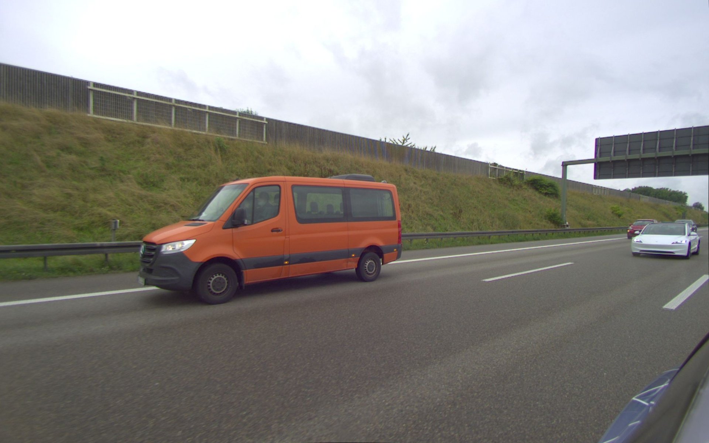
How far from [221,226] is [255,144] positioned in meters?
19.4

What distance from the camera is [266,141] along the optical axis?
86.3 feet

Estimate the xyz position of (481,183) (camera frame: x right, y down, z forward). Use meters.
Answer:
(14.77, -3.62, 41.15)

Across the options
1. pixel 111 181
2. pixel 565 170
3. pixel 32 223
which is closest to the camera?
pixel 32 223

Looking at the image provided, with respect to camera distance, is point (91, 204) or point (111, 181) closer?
point (91, 204)

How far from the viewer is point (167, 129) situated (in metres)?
20.8

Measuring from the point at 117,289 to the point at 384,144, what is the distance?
29563 millimetres

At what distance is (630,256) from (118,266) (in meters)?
18.6

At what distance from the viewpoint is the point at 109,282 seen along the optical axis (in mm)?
8276

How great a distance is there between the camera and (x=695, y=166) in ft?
108

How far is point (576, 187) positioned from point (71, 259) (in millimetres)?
76396

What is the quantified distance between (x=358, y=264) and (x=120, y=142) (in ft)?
53.2

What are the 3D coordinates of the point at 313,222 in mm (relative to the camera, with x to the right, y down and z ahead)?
(-759, 104, 7641)

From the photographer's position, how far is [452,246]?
19842 millimetres

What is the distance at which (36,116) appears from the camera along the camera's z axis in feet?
55.8

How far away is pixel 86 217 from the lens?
13.5 metres

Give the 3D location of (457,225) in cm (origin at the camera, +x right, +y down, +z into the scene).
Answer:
(834, 61, 2834)

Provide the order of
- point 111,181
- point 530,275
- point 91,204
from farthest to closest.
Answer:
1. point 111,181
2. point 91,204
3. point 530,275

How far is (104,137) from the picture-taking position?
59.2 feet

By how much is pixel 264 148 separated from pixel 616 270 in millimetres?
20487

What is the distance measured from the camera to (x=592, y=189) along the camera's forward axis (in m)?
73.3

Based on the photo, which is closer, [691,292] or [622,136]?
[691,292]

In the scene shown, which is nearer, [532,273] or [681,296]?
[681,296]
